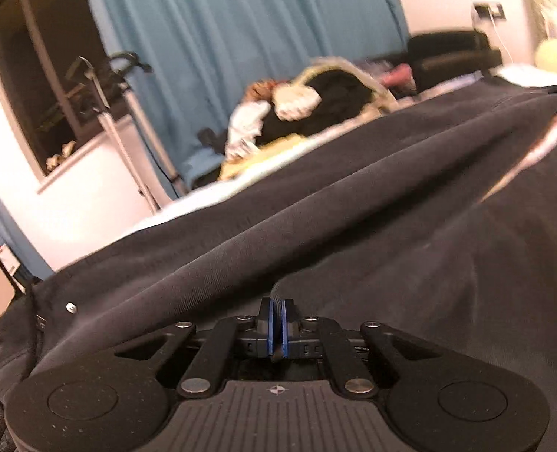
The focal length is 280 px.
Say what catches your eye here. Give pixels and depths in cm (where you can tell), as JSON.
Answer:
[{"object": "metal stand", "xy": [118, 138], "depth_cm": 87.5}, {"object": "white bed", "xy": [206, 201]}, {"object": "dark grey garment", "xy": [355, 220]}, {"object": "dark shelf", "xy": [32, 76]}, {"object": "blue curtain", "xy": [225, 46], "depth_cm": 111.7}]

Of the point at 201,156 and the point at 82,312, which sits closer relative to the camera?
the point at 82,312

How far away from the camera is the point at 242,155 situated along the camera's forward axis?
0.959m

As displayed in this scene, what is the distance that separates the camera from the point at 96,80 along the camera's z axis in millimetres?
751

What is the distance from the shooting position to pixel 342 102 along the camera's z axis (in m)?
0.888

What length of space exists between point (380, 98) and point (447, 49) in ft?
2.271

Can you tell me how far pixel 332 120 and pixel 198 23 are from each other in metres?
0.834

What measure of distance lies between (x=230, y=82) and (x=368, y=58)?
82.2 cm

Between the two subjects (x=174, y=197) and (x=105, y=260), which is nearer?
(x=105, y=260)

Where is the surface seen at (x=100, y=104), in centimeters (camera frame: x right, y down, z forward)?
(-64.0, -45.1, 79.5)

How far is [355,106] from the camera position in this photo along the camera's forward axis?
3.007 ft

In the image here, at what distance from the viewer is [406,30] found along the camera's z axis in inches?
52.63

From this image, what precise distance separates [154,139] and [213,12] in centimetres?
72.3

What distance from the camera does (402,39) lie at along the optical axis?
136.5cm

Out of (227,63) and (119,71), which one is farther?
(227,63)

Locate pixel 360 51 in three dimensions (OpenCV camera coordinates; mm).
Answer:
(468, -1013, 1337)

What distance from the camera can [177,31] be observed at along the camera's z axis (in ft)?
3.278

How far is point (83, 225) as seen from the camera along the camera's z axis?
1.234m
